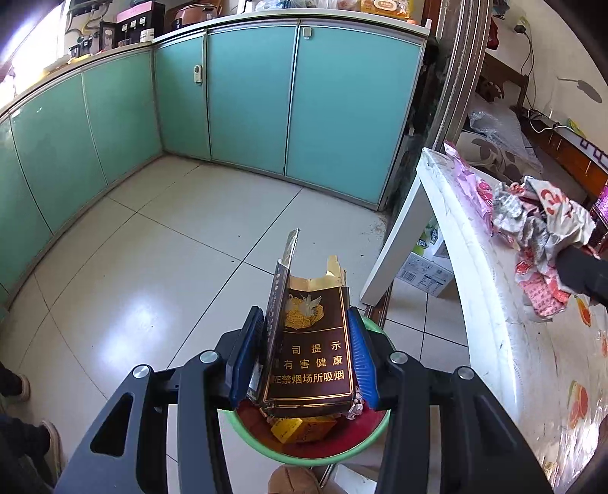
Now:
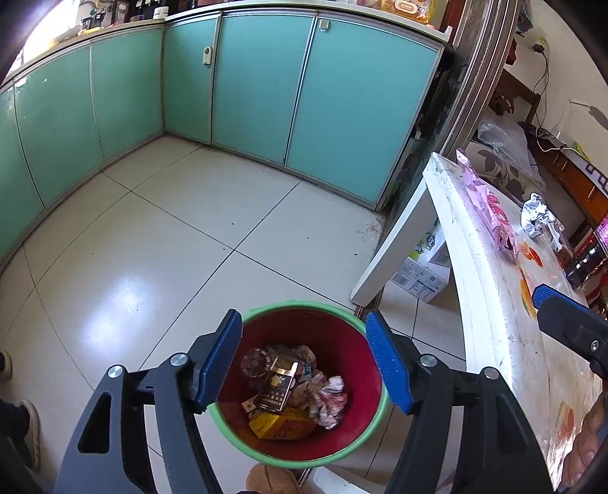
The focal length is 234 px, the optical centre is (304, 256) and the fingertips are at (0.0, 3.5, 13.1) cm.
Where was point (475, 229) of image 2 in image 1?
[467, 219]
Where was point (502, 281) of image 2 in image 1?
[497, 266]
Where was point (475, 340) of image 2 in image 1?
[475, 327]
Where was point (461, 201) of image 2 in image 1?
[453, 192]
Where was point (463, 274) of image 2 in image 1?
[460, 263]
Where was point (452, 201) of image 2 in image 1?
[444, 194]
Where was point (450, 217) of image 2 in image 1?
[444, 209]
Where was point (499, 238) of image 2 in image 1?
[490, 224]
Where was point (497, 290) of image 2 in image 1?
[492, 275]
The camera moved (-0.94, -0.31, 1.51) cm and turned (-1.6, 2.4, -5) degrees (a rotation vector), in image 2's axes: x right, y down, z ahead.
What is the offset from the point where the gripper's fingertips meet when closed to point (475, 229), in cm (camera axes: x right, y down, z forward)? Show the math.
In image 1: (467, 219)
Lens distortion: too large to triangulate
Depth by eye ≈ 20.1 cm
Right of the camera ≈ 18.3 cm
Down from the camera ≈ -2.8 cm
From the fingertips = (right, down, depth) - fingertips = (18.3, -2.8, 20.1) - (0.0, 3.5, 13.1) = (18.3, -6.3, 7.0) cm
Between the fingers? no
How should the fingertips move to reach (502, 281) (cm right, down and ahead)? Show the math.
In image 1: (497, 266)
Lens distortion: too large to triangulate
Depth by eye ≈ 15.7 cm
Right of the camera ≈ 18.2 cm
Down from the camera ≈ 2.4 cm
From the fingertips = (right, down, depth) - fingertips = (18.2, 2.4, 15.7) - (0.0, 3.5, 13.1) = (18.2, -1.1, 2.6) cm
Between the fingers? no
